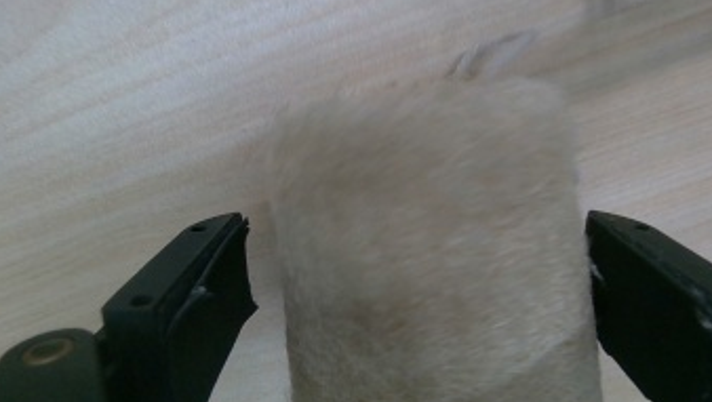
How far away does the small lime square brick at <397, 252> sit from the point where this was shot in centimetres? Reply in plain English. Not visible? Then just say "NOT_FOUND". NOT_FOUND
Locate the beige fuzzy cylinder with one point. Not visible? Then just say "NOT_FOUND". <428, 274>
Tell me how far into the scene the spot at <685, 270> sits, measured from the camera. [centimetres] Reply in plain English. It's roughly 7.0 centimeters from the lens.
